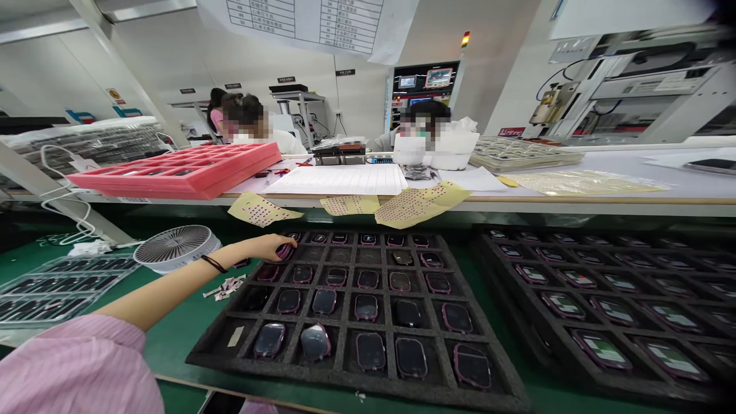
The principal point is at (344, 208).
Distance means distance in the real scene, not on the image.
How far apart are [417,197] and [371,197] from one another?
89 mm

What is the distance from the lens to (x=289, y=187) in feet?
1.360

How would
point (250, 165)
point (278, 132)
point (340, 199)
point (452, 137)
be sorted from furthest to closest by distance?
1. point (278, 132)
2. point (250, 165)
3. point (452, 137)
4. point (340, 199)

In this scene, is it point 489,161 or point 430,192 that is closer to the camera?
point 430,192

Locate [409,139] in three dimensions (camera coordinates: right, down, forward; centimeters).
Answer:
(18.2, -25.6, 51.5)

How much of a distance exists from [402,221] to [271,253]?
0.302m

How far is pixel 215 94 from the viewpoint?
6.032ft

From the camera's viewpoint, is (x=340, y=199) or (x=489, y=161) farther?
(x=489, y=161)

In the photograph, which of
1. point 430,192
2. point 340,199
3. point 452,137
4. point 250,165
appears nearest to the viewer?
point 430,192

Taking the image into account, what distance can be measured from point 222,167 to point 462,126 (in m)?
0.533

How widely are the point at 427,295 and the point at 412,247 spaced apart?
0.144m

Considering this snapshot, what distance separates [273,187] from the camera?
42.7 centimetres

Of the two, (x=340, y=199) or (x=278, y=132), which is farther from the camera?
(x=278, y=132)

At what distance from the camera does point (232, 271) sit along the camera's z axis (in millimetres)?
491

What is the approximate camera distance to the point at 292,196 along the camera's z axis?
1.327 feet

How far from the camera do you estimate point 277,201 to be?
0.423 metres

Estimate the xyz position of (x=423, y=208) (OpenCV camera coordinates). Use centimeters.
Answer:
(16.2, 0.0, 37.6)

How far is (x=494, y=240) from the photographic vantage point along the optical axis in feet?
1.448

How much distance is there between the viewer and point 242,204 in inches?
17.59

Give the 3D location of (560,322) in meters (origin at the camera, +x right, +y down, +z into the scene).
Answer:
(0.319, 0.223, 0.270)

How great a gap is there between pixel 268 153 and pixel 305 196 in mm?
296

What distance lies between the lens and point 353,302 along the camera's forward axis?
327mm

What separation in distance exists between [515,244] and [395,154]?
42.5 centimetres
